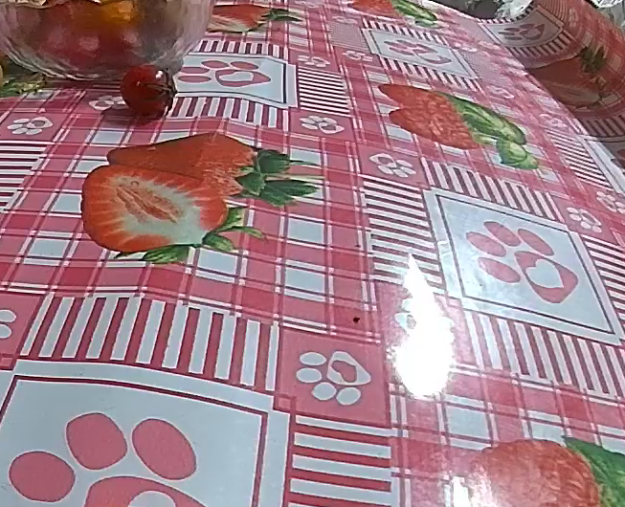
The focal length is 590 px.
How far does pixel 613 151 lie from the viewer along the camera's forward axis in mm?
345

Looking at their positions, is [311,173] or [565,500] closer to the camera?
[565,500]

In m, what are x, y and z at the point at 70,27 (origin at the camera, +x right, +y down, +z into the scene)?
(-0.105, -0.116, 0.254)

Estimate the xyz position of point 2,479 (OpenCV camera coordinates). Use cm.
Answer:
(-6.8, 4.8, 10.9)

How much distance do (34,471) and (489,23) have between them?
58.3 centimetres

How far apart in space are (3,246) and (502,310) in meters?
0.17

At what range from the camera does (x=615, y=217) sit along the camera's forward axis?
28.0 centimetres

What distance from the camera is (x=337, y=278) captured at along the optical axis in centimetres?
18.7

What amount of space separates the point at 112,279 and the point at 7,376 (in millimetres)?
45

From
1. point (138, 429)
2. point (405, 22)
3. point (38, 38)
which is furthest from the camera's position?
point (405, 22)

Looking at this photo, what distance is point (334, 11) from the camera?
467 mm

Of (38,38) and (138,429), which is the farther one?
(38,38)

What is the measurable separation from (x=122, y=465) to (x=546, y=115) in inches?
14.06

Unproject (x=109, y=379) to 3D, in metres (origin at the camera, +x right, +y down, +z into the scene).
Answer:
(-0.050, 0.031, 0.137)

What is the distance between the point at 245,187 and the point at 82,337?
92 mm

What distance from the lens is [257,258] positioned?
0.19m

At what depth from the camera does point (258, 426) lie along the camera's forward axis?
0.447ft

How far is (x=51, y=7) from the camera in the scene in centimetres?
24.4

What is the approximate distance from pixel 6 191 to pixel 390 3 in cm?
43.9

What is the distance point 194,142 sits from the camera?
0.24 meters

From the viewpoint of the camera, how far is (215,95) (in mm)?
282

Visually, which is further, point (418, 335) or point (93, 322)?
point (418, 335)

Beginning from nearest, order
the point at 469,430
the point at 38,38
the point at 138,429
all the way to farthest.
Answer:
the point at 138,429 → the point at 469,430 → the point at 38,38
